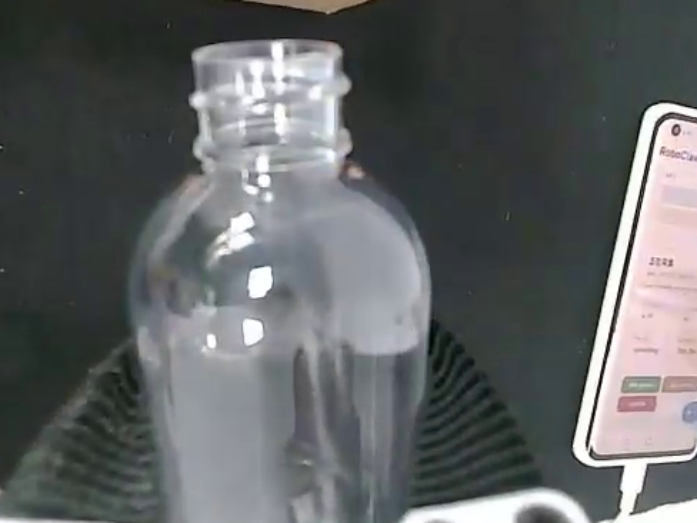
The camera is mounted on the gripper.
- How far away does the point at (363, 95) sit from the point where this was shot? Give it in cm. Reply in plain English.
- The point at (363, 95) sits 22.3 cm from the camera.
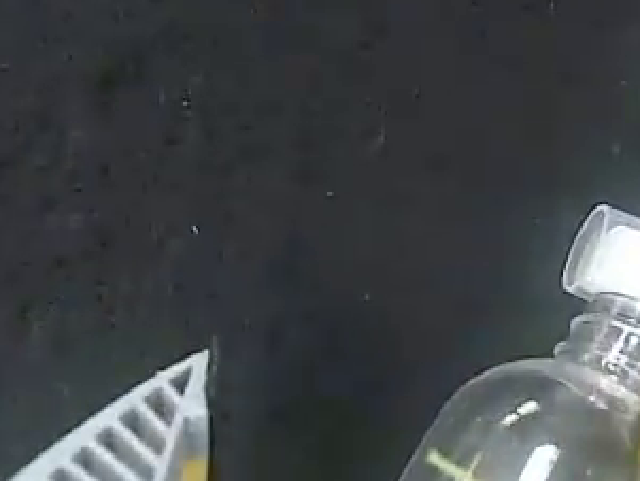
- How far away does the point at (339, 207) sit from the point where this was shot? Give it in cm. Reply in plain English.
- The point at (339, 207) sits 18.4 cm from the camera.
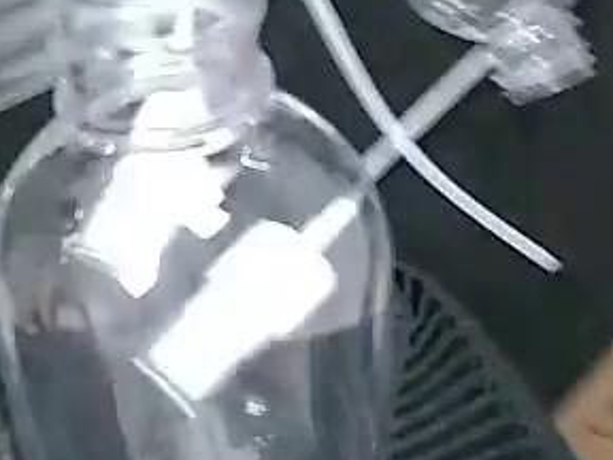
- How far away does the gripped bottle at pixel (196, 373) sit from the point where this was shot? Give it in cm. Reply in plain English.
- The gripped bottle at pixel (196, 373) sits 10.4 cm from the camera.
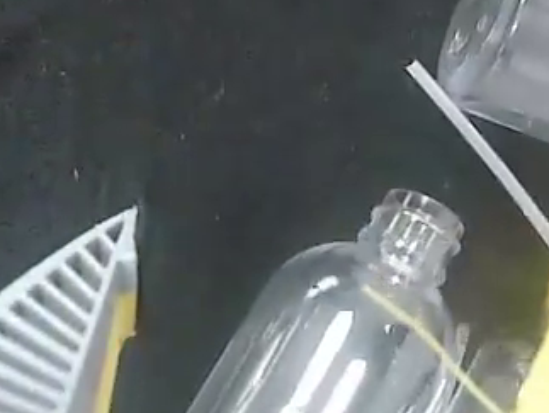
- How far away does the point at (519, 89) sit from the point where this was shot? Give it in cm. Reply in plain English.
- The point at (519, 89) sits 17.1 cm from the camera.
